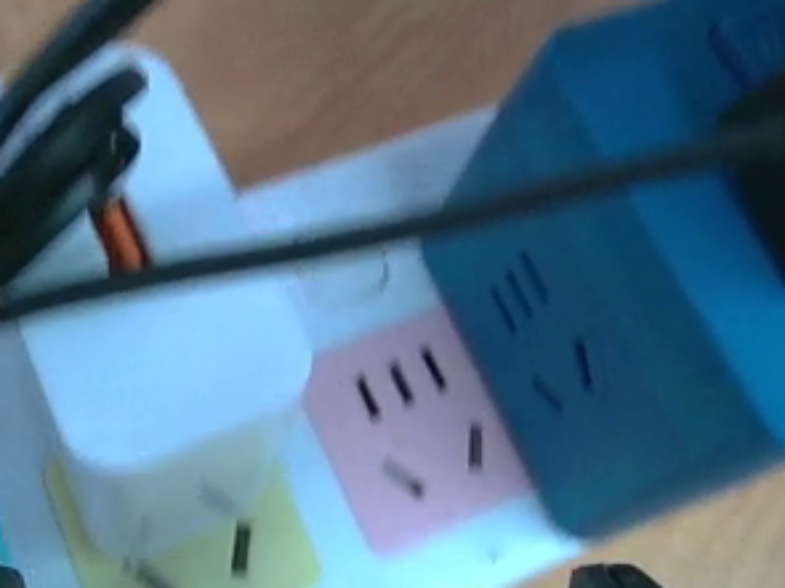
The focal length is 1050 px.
To swap the places of the blue cube adapter and the pink outlet, which way in the image must the pink outlet move, left or right?
=> Right
Drag the blue cube adapter horizontally toward the nearest side edge of the frame. Which of its sides is at the back, right or left?
=> Left
